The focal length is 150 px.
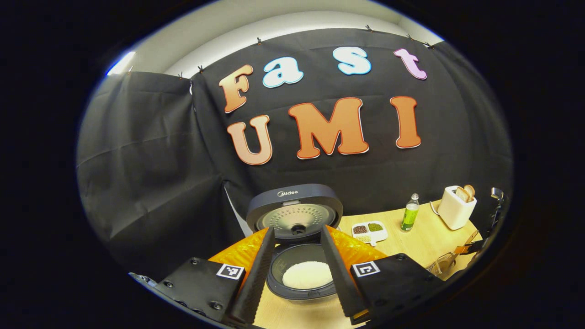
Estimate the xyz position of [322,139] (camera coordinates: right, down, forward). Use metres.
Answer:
(0.141, -0.149, 0.688)

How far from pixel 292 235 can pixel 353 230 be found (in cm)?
34.9

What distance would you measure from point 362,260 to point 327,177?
0.68 m

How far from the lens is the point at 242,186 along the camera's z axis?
3.578ft

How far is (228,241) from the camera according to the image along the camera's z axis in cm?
94.4

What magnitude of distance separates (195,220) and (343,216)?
90.1cm

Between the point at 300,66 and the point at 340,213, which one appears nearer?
the point at 340,213

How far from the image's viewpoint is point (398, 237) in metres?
0.42

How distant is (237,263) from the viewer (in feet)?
0.24

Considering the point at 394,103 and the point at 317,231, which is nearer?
the point at 317,231

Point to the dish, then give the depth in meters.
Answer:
(369, 230), 0.530 meters

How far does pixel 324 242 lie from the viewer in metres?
0.12

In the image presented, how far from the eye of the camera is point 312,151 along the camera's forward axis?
728 mm

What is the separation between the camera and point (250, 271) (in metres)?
0.07

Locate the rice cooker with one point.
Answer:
(301, 278)

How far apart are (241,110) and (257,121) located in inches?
6.33

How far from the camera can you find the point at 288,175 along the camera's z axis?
826 mm

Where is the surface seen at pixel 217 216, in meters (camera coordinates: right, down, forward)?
(-0.569, 0.430, 0.924)

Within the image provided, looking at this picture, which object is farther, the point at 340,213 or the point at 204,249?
the point at 204,249
